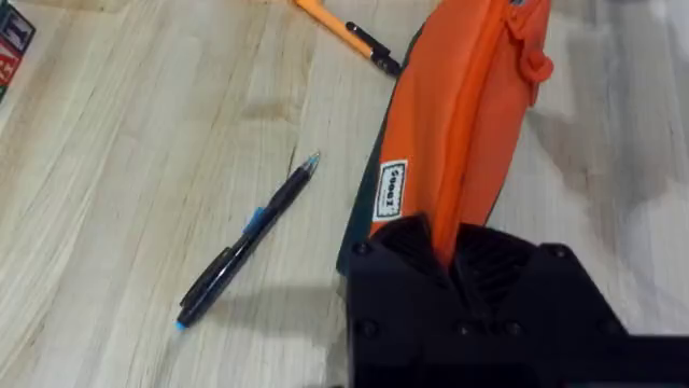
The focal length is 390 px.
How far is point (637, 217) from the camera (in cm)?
26.7
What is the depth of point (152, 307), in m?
0.255
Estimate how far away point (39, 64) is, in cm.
32.6
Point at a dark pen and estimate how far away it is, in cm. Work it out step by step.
Position in the image: (250, 237)
Endpoints: (177, 324), (317, 154)
Apparent span = √((317 - 177)² + (324 - 154)²) = 220 px
Actual span ≈ 14.4 cm
Distance from the camera = focal length · actual span / apparent span = 390 · 14.4 / 220 = 25.5 cm
